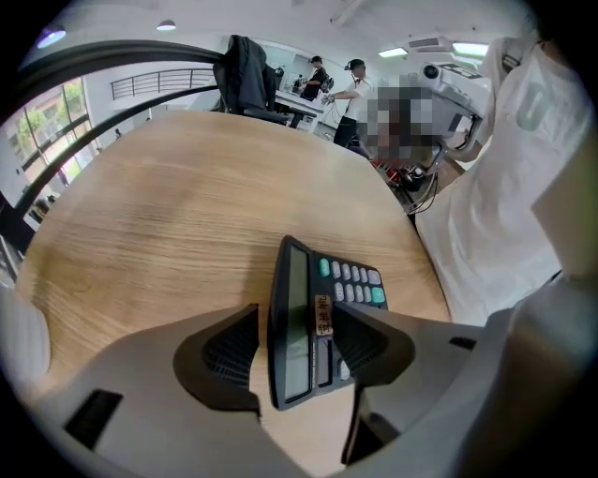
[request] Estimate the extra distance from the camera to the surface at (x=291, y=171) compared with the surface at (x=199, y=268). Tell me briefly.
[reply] Around 5.7in, I think.
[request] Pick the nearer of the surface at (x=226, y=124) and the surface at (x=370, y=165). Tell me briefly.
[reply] That's the surface at (x=226, y=124).
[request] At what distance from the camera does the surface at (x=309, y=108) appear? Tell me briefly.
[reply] I'd estimate 49.3in.
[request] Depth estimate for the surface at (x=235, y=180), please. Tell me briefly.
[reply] The camera is 7.8in from the surface at (x=235, y=180).
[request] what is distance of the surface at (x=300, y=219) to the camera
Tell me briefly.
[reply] I'd say 7.9in.
